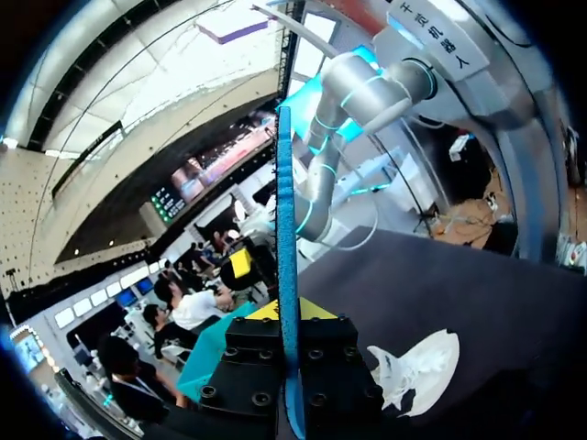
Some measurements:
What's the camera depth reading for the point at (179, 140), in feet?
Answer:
16.2ft
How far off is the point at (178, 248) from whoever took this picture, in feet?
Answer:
21.7ft
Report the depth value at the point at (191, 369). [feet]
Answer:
1.6ft
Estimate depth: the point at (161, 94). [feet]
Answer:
11.5ft
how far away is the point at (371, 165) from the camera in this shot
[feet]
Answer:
7.1ft
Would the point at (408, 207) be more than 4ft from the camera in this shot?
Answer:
Yes
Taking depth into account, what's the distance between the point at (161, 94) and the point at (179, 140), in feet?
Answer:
5.6ft
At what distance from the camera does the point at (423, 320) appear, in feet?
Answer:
1.0ft
